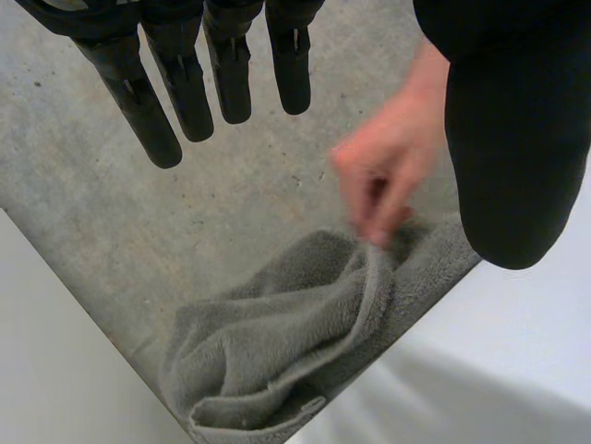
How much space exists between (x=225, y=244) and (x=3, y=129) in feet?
1.00

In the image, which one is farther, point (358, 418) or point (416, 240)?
point (416, 240)

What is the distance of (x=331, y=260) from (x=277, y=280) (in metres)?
0.07

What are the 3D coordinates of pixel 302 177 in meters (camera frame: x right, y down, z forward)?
(0.007, -0.060, 0.453)

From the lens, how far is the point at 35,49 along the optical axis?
17.65 inches

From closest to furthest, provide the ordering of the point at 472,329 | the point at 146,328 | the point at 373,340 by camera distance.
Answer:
the point at 472,329 → the point at 373,340 → the point at 146,328

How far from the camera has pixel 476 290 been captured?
0.23m

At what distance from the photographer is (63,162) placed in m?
0.44

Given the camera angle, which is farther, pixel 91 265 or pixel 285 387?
pixel 91 265

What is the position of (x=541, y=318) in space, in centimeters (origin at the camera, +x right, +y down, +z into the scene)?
(11.3, 4.3, 16.5)

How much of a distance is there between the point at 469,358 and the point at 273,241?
0.29m

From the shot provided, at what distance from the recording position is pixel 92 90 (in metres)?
0.45

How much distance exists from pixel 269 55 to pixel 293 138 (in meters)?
0.11

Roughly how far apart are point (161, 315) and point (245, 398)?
199 mm

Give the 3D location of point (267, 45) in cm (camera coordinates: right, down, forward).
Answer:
(-3.8, -23.2, 46.6)

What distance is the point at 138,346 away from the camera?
1.387 feet

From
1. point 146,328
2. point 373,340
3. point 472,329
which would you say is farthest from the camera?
point 146,328

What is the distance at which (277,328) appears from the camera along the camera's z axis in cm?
27.6

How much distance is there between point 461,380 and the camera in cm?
17.2

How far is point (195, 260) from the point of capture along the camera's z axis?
1.431ft

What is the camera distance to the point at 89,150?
1.447ft

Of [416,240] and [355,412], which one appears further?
[416,240]

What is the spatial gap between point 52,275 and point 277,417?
0.997ft
